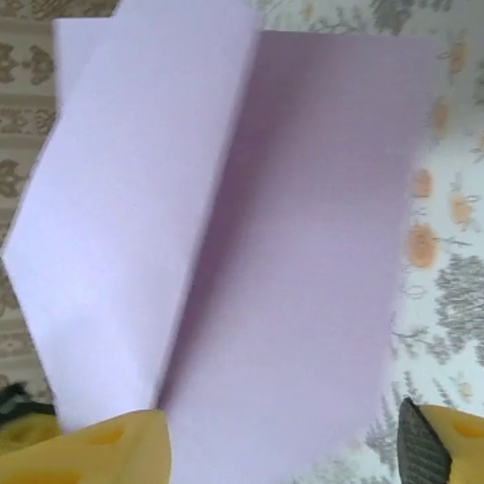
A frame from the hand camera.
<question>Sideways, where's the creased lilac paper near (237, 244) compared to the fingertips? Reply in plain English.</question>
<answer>Measured sideways from the fingers, the position of the creased lilac paper near (237, 244) is 0.012 m to the left.</answer>
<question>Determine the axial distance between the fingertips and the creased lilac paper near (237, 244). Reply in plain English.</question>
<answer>Along the tool axis, the creased lilac paper near (237, 244) sits beyond the tool tip by 0.055 m.</answer>
